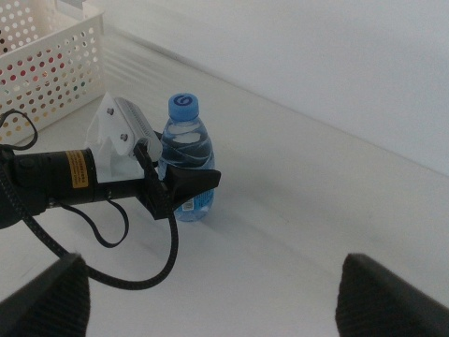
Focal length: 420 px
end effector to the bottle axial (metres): 0.311
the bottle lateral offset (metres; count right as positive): -0.013
